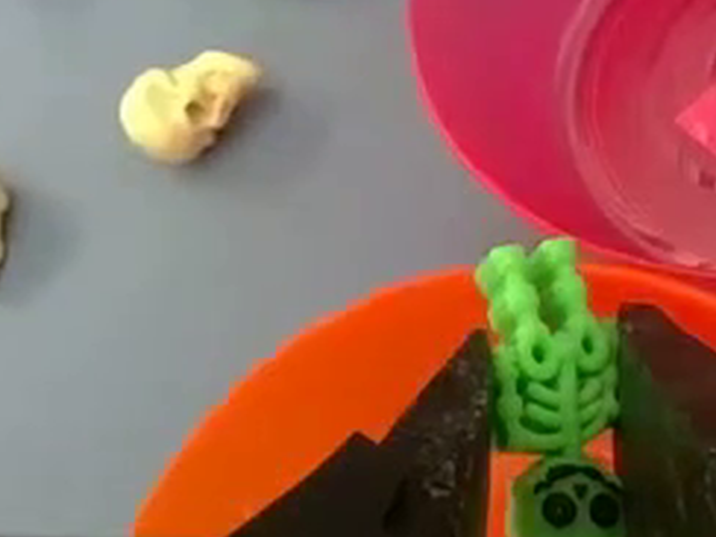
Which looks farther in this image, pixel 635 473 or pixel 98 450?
pixel 98 450

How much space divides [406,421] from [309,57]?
16.6cm

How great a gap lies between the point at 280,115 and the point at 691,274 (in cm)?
12.6

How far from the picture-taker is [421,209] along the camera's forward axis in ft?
0.65

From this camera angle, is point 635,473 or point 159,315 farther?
point 159,315

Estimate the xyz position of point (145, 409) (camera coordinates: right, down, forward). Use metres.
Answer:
(-0.046, 0.030, 0.214)

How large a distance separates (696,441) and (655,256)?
100 millimetres

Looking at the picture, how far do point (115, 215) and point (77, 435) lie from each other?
0.179ft

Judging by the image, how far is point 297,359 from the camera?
0.464ft

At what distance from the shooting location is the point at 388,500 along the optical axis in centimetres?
6.5

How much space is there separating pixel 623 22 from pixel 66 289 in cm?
14.6

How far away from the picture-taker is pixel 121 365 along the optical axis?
22.2 cm

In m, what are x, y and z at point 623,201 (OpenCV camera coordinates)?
(0.050, -0.013, 0.174)

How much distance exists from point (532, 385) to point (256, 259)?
126 mm

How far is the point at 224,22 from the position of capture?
0.820 ft

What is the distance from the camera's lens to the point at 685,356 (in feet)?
0.29

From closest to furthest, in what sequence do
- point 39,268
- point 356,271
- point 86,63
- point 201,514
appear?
point 201,514 → point 356,271 → point 39,268 → point 86,63

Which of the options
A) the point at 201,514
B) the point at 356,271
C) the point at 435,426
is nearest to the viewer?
the point at 435,426

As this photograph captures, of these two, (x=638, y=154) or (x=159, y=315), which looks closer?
(x=638, y=154)

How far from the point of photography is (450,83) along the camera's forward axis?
157 mm

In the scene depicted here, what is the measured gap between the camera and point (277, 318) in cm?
20.6

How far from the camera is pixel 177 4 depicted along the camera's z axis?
263 millimetres

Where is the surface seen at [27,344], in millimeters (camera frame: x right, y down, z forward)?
(-80, 18, 238)
